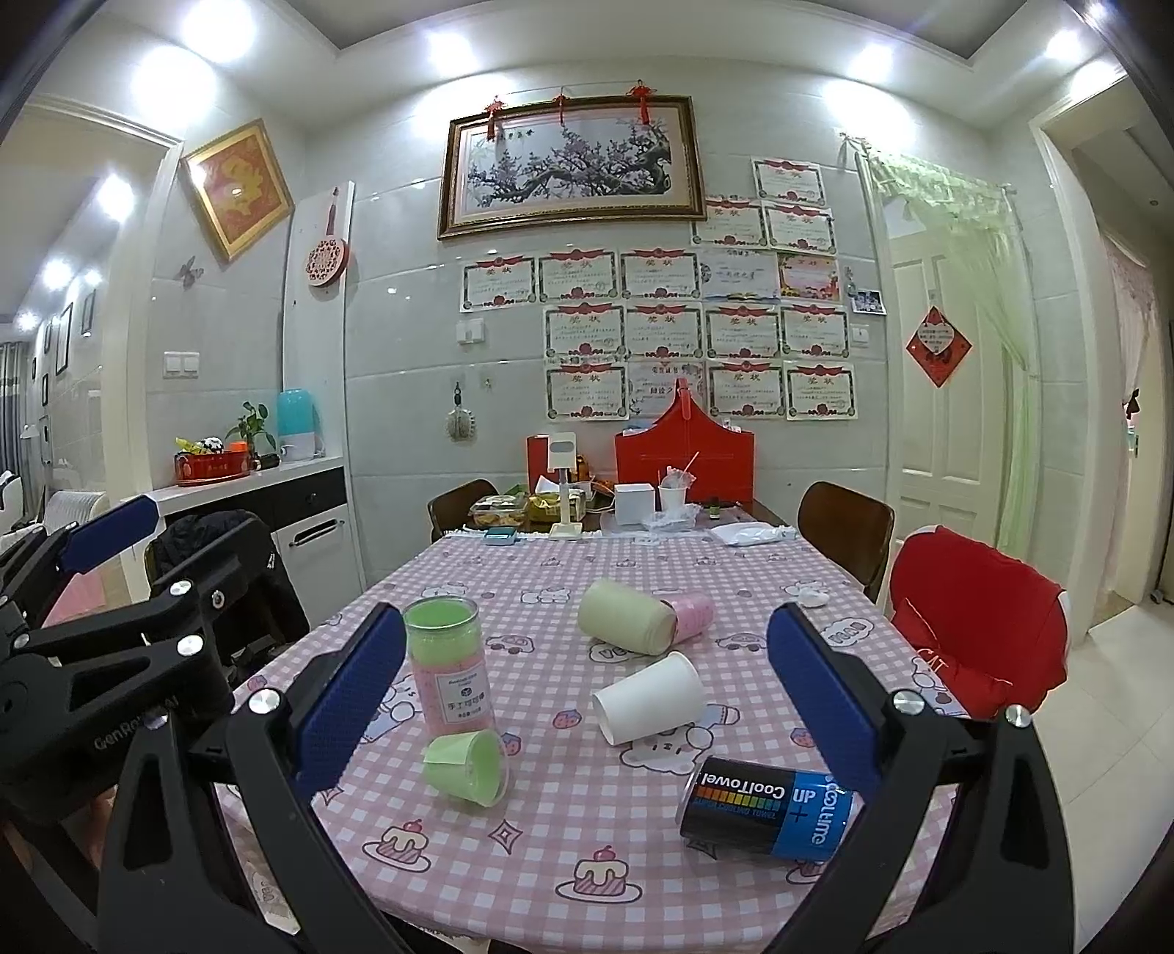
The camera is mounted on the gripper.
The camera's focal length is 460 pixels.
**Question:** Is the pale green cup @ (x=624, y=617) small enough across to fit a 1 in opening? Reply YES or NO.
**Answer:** NO

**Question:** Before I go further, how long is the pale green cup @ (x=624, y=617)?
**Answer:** Around 11.9 cm, longest side.

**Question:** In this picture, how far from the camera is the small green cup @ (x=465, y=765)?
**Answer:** 27.1 cm, roughly.

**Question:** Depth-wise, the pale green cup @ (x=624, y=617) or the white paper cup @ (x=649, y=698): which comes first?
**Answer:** Should be the white paper cup.

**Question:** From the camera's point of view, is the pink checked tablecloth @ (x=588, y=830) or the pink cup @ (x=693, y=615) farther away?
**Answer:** The pink cup, by depth.

